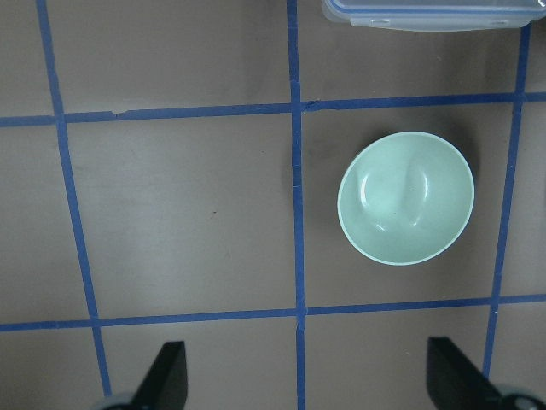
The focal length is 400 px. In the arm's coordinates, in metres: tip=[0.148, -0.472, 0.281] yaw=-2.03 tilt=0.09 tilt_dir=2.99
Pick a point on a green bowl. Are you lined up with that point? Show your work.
Green bowl: pixel (404, 196)
Going straight down, the gripper lands at: (278, 206)
Offset right in the image ~ 0.140 m
Offset up in the image ~ 0.007 m
Image right, in the arm's axes = (cos(yaw), sin(yaw)) = (cos(-2.03), sin(-2.03)) = (-0.443, -0.896)
Image up, in the arm's axes = (-sin(yaw), cos(yaw)) = (0.896, -0.443)
Move = offset right * image right + offset up * image up = 0.140 * (-0.443, -0.896) + 0.007 * (0.896, -0.443) = (-0.056, -0.129) m
New position = tip + move = (0.148, -0.472) + (-0.056, -0.129) = (0.092, -0.601) m
Distance to move = sqrt((-0.056)**2 + (-0.129)**2) = 0.141 m
Lined up (within 0.02 m)? 0.141 >= 0.02, so no
